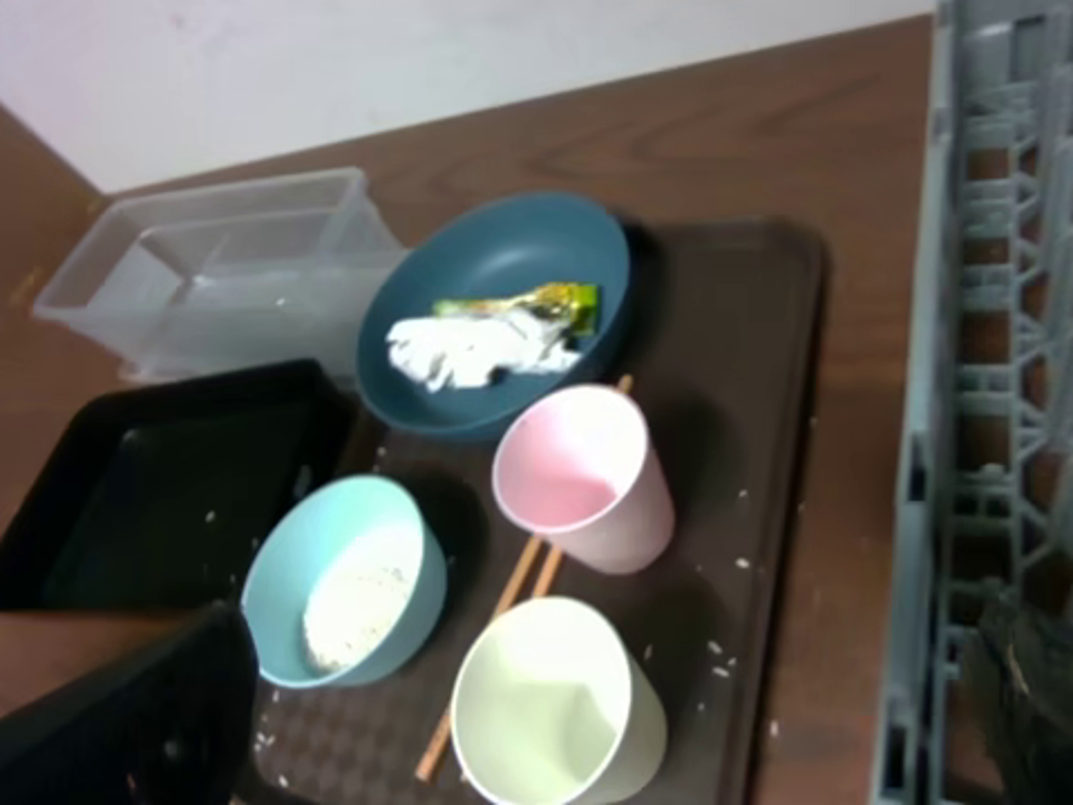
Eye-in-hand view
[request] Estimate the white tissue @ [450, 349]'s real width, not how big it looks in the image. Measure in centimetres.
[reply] Approx. 4 cm
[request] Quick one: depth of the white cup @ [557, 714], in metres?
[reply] Approx. 0.31 m
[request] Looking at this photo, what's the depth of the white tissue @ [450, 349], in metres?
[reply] Approx. 0.48 m
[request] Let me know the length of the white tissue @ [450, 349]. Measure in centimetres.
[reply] Approx. 12 cm
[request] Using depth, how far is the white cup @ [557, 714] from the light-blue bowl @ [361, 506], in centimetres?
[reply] Approx. 19 cm
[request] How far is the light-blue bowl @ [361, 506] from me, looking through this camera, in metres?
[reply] Approx. 0.44 m
